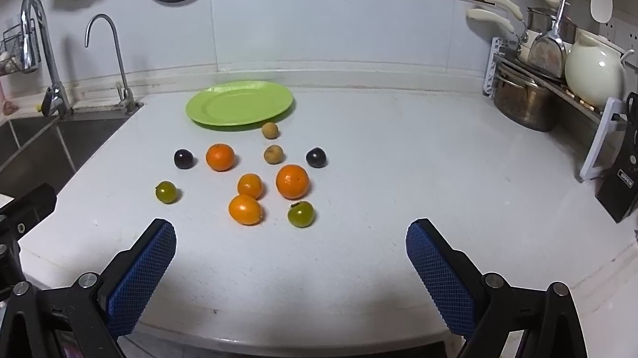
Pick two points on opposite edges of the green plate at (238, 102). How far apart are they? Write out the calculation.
Physical span ≈ 21.7 cm
Edges: (186, 112), (292, 94)
Apparent span = √((292 − 186)² + (112 − 94)²) = 108 px
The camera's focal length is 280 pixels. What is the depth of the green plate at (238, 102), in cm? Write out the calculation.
Depth = focal length × physical span / apparent span = 280 × 21.7 / 108 = 56.3 cm
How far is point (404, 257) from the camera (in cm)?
24.9
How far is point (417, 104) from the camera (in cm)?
57.7
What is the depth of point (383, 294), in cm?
21.5
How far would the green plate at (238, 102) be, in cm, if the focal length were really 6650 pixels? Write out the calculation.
Depth = focal length × physical span / apparent span = 6650 × 21.7 / 108 = 1336.2 cm
